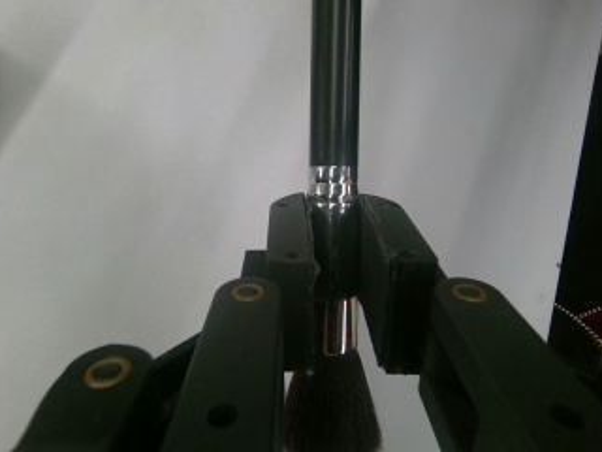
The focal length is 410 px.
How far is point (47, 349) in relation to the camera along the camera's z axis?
173 millimetres

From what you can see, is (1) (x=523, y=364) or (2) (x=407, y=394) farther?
(2) (x=407, y=394)

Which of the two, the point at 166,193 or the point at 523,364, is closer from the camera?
the point at 523,364

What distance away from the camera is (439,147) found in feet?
0.718

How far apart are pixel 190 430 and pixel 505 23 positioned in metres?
0.275

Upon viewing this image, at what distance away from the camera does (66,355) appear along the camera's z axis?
0.568 ft

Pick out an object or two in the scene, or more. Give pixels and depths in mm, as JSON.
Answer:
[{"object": "handle", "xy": [335, 85], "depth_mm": 82}, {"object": "dark bristles", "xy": [330, 403], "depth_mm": 89}]

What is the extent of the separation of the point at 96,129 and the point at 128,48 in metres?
0.047

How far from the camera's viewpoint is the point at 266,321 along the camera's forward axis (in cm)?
6.5

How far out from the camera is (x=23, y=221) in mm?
183

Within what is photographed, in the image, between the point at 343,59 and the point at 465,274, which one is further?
the point at 465,274

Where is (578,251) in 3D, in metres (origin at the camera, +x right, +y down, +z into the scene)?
(0.147, 0.013, 0.218)

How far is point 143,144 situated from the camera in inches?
7.81

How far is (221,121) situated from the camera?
0.206m

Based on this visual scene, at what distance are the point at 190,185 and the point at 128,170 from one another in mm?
31

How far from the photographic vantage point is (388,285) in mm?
75

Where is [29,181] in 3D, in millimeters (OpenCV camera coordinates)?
(-128, -21, 187)

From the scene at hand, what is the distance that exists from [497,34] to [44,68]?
248 mm
